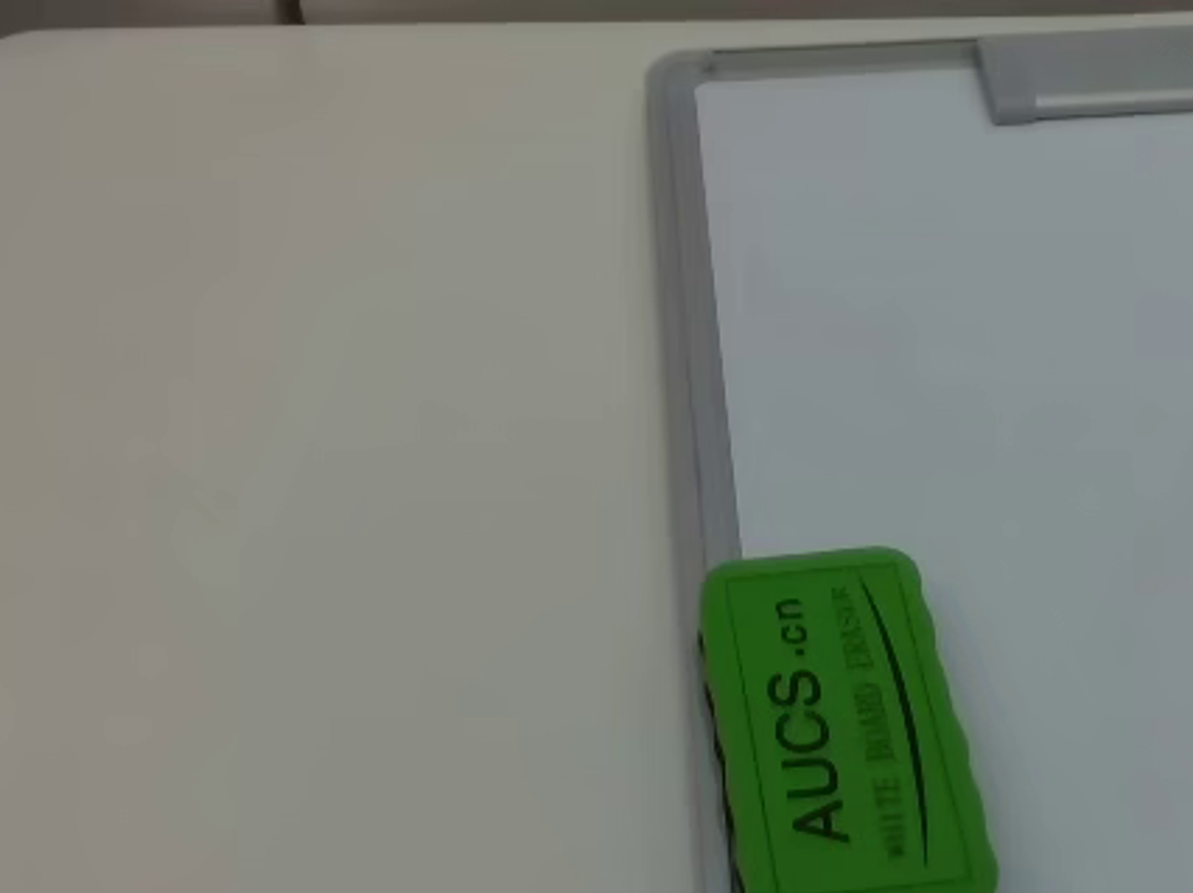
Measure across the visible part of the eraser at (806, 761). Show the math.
Physical size ≈ 5.8 cm
Edge pixels: (720, 775), (964, 737)
Apparent size = √((964 − 720)² + (775 − 737)²) = 247 px
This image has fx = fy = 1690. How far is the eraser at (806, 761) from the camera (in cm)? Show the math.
Distance = focal length × physical size ÷ apparent size = 1690 × 5.8 ÷ 247 = 39.7 cm
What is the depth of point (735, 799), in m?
0.389
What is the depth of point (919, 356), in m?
0.513
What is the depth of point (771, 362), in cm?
51.0
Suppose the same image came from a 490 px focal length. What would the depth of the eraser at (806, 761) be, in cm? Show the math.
Distance = focal length × physical size ÷ apparent size = 490 × 5.8 ÷ 247 = 11.5 cm
